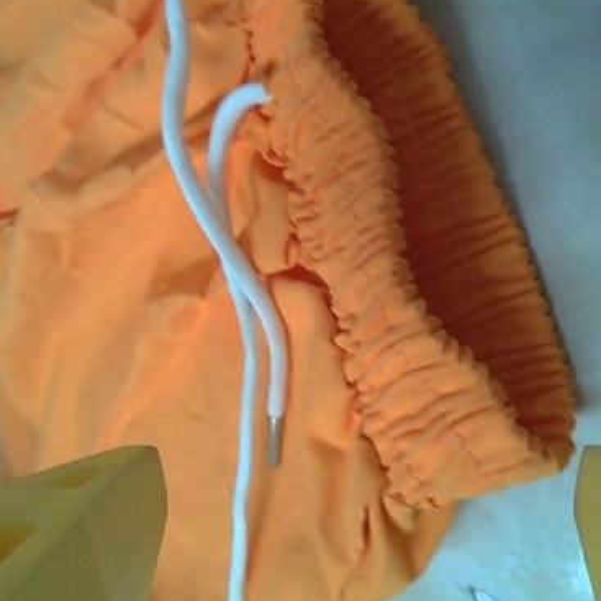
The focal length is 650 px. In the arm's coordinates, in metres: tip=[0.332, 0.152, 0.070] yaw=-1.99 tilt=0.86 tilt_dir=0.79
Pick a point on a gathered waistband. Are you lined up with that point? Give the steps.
Gathered waistband: at (474, 375)
Going straight down, the gripper lands at: (558, 382)
Gap right in the picture ≈ -0.008 m
Gap up in the picture ≈ 0.004 m
Picture right, in the arm's axes = (cos(yaw), sin(yaw)) = (cos(-1.99), sin(-1.99)) = (-0.407, -0.913)
Picture up, in the arm's axes = (-sin(yaw), cos(yaw)) = (0.913, -0.407)
Move = gap right · picture right + gap up · picture up = -0.008 · (-0.407, -0.913) + 0.004 · (0.913, -0.407) = (0.007, 0.006) m
Target = tip + move = (0.332, 0.152) + (0.007, 0.006) = (0.339, 0.158) m
Distance to move = √(0.007² + 0.006²) = 0.009 m
Lined up (within 0.02 m)? 0.009 < 0.02, so yes
